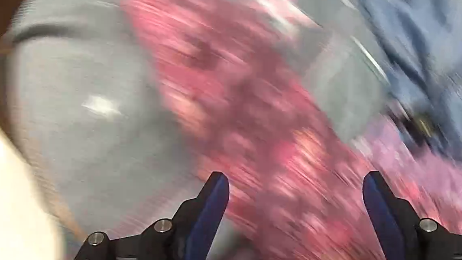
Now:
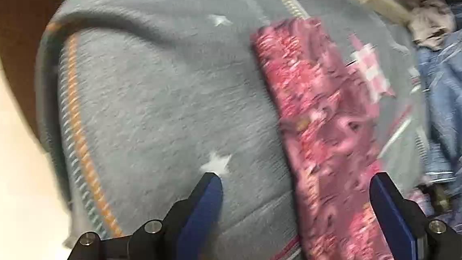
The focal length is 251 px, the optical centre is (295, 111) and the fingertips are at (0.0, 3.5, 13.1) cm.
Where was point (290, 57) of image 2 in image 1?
[153, 11]
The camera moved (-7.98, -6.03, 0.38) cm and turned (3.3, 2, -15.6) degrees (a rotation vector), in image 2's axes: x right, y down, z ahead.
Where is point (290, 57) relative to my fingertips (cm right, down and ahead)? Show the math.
Same point in image 1: (153, 11)
Lens distortion: too large to triangulate
Depth ~ 15.1 cm
Right of the camera = (x - centre x) * depth / focal length = (290 - 295) * 15.1 / 251 = -0.3 cm
Down from the camera = (y - centre y) * depth / focal length = (57 - 111) * 15.1 / 251 = -3.2 cm
Offset = (right, down, depth) - fingertips = (-0.3, -3.2, 15.1) - (0.0, 3.5, 13.1) = (-0.3, -6.7, 2.0) cm
Between the fingers? no
